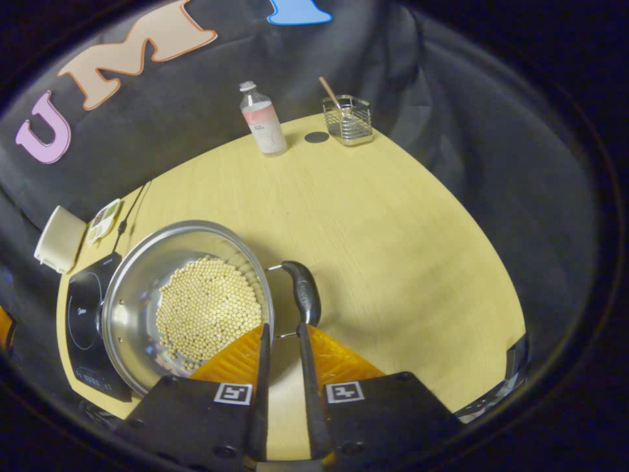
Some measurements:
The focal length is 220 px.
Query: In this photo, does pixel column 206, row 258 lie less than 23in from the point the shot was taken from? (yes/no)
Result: Yes
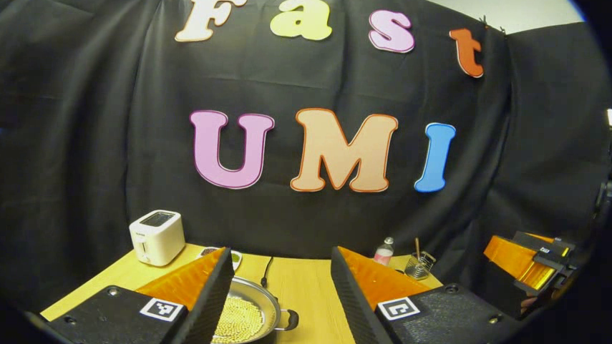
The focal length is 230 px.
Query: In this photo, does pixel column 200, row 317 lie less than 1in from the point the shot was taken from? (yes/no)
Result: No
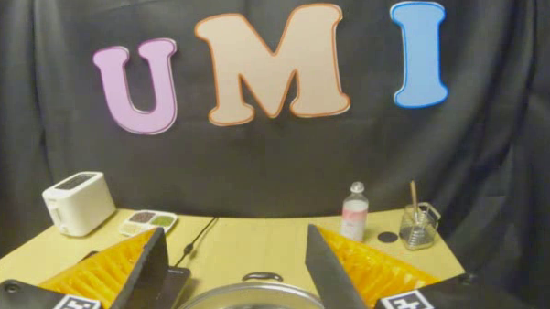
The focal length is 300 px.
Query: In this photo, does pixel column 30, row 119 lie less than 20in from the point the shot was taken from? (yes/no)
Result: No
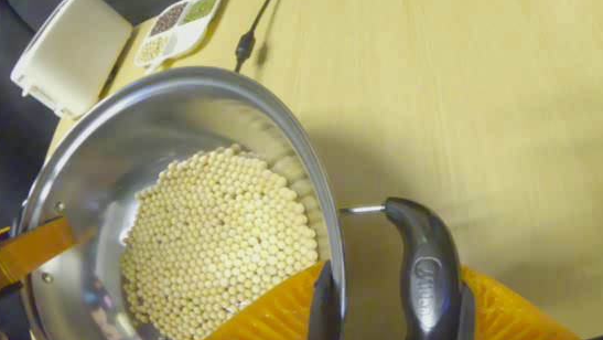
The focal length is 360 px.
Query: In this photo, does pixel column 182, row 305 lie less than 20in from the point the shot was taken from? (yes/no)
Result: Yes
